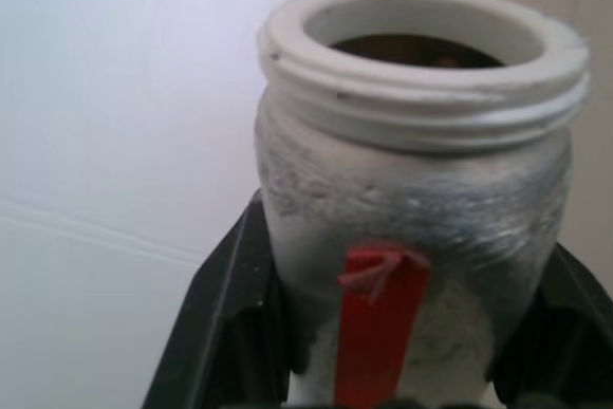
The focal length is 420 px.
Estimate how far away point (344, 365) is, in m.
0.062
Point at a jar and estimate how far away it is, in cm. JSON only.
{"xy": [369, 151], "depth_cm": 5.2}
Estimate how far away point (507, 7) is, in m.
0.061
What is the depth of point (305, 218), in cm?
5.6
